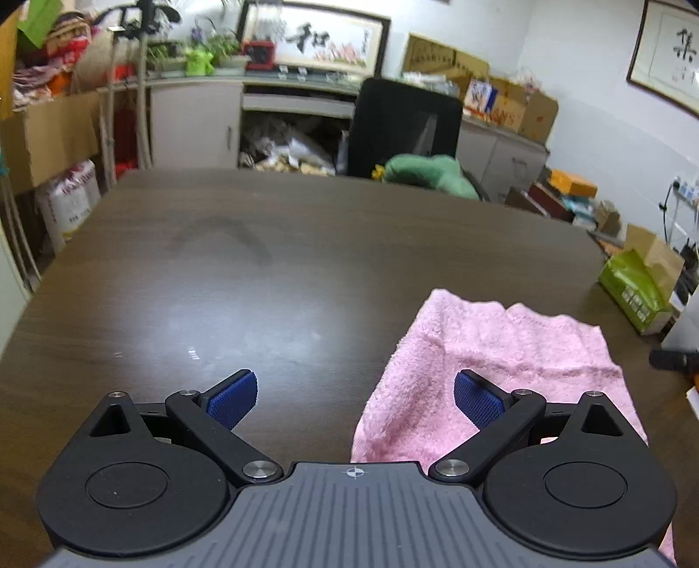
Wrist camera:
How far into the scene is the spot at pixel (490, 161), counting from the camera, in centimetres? around 154.4 centimetres
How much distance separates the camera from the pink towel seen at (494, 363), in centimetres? around 23.4 centimetres
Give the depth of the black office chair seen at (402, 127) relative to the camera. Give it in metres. around 1.179 metres
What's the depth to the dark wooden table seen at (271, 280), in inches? around 11.3 inches
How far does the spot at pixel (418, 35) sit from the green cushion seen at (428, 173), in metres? around 1.150 metres
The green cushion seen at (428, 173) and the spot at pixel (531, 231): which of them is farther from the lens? the green cushion seen at (428, 173)
